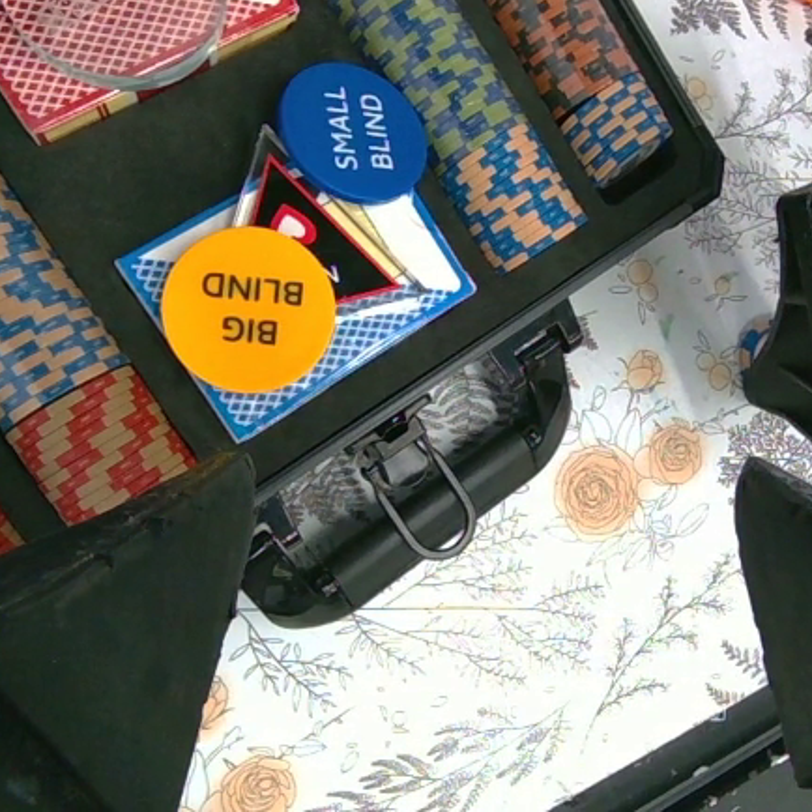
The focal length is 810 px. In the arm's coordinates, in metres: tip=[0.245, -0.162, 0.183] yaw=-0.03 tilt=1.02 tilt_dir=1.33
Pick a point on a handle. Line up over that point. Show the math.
Handle: pixel (311, 597)
Where the gripper would land: (360, 467)
Offset right in the picture ≈ -0.016 m
Offset up in the picture ≈ -0.046 m
Picture right, in the arm's axes = (cos(yaw), sin(yaw)) = (cos(-0.03), sin(-0.03)) = (1.000, -0.030)
Picture up, in the arm's axes = (-sin(yaw), cos(yaw)) = (0.030, 1.000)
Move = offset right × picture right + offset up × picture up = -0.016 × (1.000, -0.030) + (-0.046) × (0.030, 1.000) = (-0.017, -0.046) m
Goal = tip + move = (0.245, -0.162) + (-0.017, -0.046) = (0.228, -0.208) m
Distance to move = √((-0.017)² + (-0.046)²) = 0.049 m
Lined up before moving (within 0.02 m)? 0.049 ≥ 0.02, so no
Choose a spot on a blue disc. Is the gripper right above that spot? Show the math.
Blue disc: pixel (348, 124)
Where the gripper would land: (360, 467)
Offset right in the picture ≈ -0.013 m
Offset up in the picture ≈ 0.107 m
Picture right, in the arm's axes = (cos(yaw), sin(yaw)) = (cos(-0.03), sin(-0.03)) = (1.000, -0.030)
Picture up, in the arm's axes = (-sin(yaw), cos(yaw)) = (0.030, 1.000)
Move = offset right × picture right + offset up × picture up = -0.013 × (1.000, -0.030) + 0.107 × (0.030, 1.000) = (-0.010, 0.107) m
Goal = tip + move = (0.245, -0.162) + (-0.010, 0.107) = (0.235, -0.055) m
Distance to move = √((-0.010)² + 0.107²) = 0.107 m
Lined up (within 0.02 m)? 0.107 ≥ 0.02, so no
